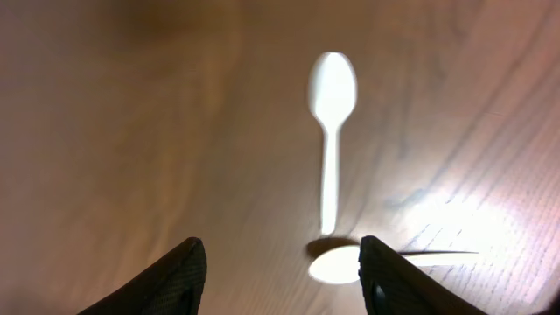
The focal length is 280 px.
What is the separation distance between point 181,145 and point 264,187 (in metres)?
0.091

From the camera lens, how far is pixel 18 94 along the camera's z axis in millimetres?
277

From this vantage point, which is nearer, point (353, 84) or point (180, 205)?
point (353, 84)

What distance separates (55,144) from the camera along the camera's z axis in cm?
28.5

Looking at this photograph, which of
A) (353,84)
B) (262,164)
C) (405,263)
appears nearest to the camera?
(405,263)

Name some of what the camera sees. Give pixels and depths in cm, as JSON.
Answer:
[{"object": "white spoon", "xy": [332, 115], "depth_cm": 26.2}]

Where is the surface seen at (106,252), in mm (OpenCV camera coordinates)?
(-185, 104, 305)

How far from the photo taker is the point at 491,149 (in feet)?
0.848

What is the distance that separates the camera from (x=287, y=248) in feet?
0.954

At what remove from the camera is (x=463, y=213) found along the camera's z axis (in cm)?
27.2

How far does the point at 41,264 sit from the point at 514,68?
20.17 inches

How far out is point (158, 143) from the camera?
0.277m

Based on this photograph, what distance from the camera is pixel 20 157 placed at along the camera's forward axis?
289mm

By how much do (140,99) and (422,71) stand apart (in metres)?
0.261

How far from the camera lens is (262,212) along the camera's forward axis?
285 millimetres

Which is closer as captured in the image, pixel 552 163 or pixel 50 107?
pixel 552 163

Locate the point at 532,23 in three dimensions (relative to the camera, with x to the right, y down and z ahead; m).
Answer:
(0.214, -0.112, 0.237)

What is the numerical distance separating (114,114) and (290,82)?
173 millimetres
